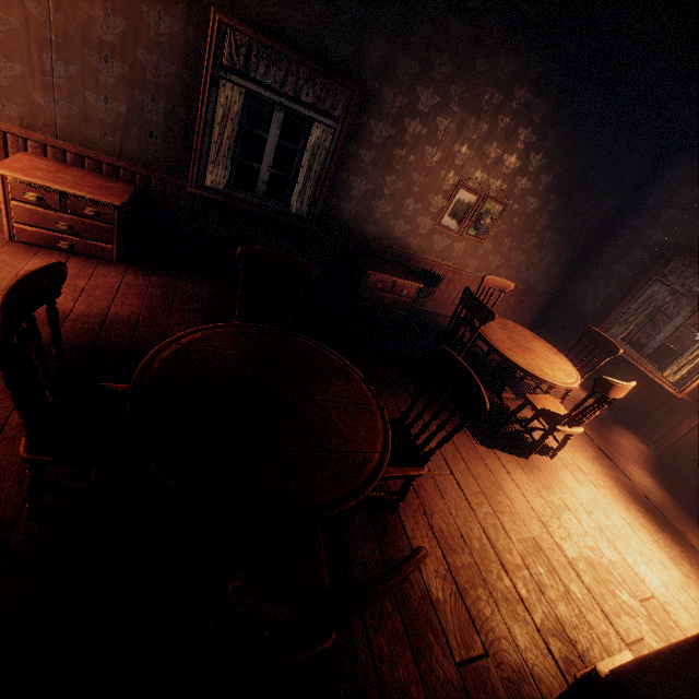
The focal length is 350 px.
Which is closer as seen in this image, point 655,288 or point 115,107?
point 115,107

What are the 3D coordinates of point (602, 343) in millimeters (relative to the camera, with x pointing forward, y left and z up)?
(4535, -3281, 78)

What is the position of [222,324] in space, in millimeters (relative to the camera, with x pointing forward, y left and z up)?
(2279, 830, 160)

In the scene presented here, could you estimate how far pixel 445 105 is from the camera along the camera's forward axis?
428 centimetres

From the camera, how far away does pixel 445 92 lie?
13.7 ft

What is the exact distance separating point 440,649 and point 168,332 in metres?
3.13

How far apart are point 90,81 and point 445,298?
209 inches

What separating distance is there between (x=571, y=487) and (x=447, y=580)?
2.19m

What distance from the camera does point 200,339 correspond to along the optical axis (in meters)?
2.09

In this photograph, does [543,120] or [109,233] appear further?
[543,120]

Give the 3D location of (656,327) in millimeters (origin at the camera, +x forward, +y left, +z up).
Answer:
(12180, -10714, 780)

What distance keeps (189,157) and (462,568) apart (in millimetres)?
4736

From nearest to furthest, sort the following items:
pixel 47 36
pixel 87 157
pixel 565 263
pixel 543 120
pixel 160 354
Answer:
pixel 160 354 → pixel 47 36 → pixel 87 157 → pixel 543 120 → pixel 565 263

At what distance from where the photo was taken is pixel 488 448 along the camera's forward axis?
371 cm

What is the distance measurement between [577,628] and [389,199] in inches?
189

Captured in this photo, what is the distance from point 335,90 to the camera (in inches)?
153

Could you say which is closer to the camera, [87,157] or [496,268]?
[87,157]

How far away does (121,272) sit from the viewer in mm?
3672

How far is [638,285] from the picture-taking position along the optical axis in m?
5.65

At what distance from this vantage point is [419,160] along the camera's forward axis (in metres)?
4.61

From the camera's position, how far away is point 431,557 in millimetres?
2445

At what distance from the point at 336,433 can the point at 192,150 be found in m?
3.71

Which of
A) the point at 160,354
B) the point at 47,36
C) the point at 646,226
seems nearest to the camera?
the point at 160,354
